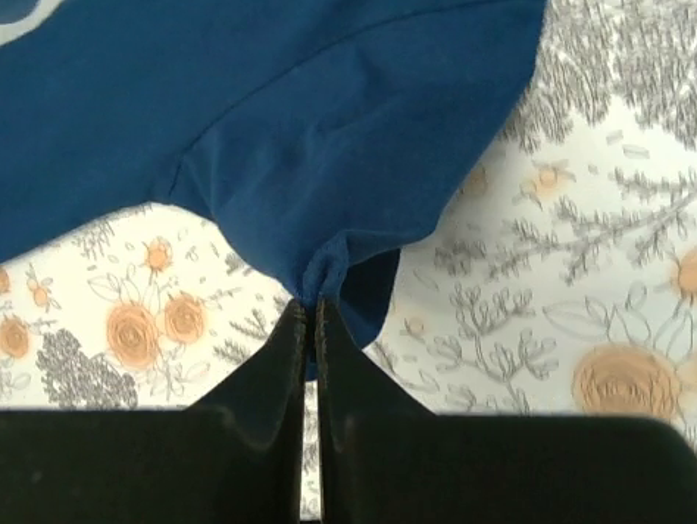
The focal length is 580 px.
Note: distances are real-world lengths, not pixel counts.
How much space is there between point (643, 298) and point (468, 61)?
11.7cm

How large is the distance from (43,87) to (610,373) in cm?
32.7

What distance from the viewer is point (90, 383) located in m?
0.358

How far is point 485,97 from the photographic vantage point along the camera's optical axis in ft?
0.768

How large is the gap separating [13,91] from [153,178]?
0.367ft

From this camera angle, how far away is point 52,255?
35.2cm

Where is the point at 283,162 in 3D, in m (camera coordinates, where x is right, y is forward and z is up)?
(-0.029, 0.255, 0.044)

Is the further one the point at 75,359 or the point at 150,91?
the point at 75,359

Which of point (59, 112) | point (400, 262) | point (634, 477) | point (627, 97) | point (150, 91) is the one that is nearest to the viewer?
point (634, 477)

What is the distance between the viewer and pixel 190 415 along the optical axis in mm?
34

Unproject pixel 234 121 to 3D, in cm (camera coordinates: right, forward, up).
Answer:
(-5.6, 27.5, 6.8)

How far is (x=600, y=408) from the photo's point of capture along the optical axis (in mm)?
248

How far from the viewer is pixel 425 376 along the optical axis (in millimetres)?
274

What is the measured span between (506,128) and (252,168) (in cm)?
11.3

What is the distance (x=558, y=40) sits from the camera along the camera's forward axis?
228 mm

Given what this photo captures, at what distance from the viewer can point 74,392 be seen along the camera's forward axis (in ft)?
1.199

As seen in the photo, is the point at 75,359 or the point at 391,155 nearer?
the point at 391,155

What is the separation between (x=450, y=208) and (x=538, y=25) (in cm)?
8.1

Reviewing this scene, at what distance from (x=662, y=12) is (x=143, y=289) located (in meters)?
0.283

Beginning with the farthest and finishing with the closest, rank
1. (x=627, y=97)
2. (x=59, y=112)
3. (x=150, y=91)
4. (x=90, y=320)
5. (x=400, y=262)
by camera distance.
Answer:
(x=90, y=320) → (x=59, y=112) → (x=150, y=91) → (x=400, y=262) → (x=627, y=97)

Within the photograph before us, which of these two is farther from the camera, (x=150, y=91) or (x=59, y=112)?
(x=59, y=112)

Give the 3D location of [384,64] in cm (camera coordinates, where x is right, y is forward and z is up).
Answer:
(1.5, 24.3, 8.4)

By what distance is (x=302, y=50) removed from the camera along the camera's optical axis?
0.848ft
